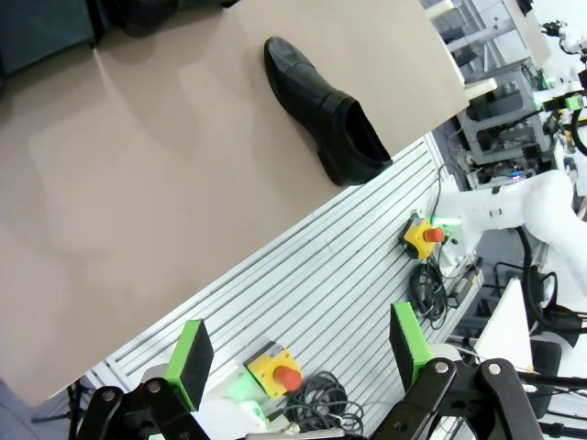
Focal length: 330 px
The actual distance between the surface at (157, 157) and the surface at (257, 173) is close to 0.144 metres.
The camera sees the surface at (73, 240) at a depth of 0.332 metres.
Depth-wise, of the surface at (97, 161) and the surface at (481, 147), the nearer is the surface at (97, 161).
